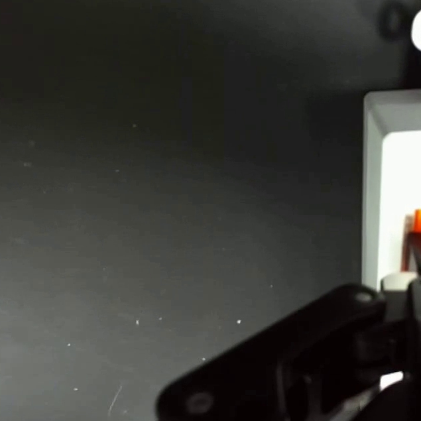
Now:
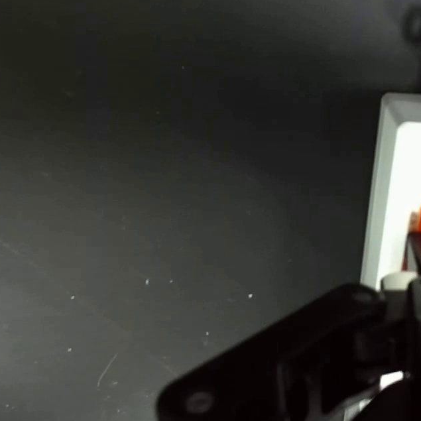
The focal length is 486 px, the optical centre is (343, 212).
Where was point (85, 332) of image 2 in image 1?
[87, 372]
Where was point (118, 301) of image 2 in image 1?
[113, 342]
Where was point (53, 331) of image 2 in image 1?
[57, 375]
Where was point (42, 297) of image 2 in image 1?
[40, 348]
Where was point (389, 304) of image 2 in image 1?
on the gripper
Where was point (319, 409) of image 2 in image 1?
on the gripper
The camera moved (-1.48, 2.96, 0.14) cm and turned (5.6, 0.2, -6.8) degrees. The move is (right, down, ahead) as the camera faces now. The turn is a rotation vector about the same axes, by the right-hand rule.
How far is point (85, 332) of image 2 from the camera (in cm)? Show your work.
In image 1: (87, 372)
Lens distortion: small
Without the rotation = (87, 372) rotated by (-5.6, -0.2, 6.8) degrees = (55, 393)
Disparity in y = 393 - 332 = 61 px
Pixels from centre = 393 - 212 = 181 px
Depth = (focal length · move down - pixels from centre · move ahead) / disparity = (486 · 2.96 - 181 · 0.14) / 61 = (1438.56 - 25.34) / 61 = 1413.22 / 61 = 23.2 cm
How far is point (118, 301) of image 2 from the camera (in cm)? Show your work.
In image 1: (113, 342)
Lens distortion: small
Without the rotation = (113, 342) rotated by (-5.6, -0.2, 6.8) degrees = (87, 365)
Disparity in y = 365 - 301 = 64 px
Pixels from centre = 365 - 212 = 153 px
Depth = (focal length · move down - pixels from centre · move ahead) / disparity = (486 · 2.96 - 153 · 0.14) / 64 = (1438.56 - 21.42) / 64 = 1417.14 / 64 = 22.1 cm
